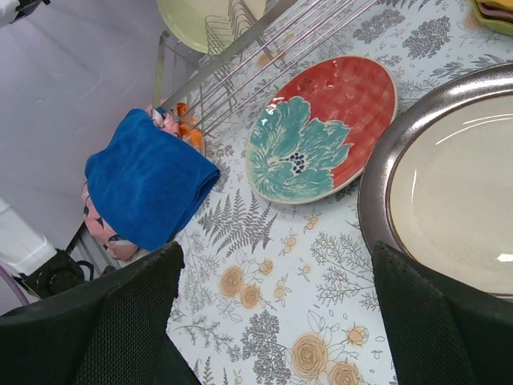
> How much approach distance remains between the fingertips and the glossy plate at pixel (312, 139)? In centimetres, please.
26.8 centimetres.
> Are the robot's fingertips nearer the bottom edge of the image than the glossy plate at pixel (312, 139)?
Yes.
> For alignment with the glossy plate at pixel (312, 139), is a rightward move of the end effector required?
Yes.
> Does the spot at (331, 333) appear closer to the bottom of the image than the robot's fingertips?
Yes.
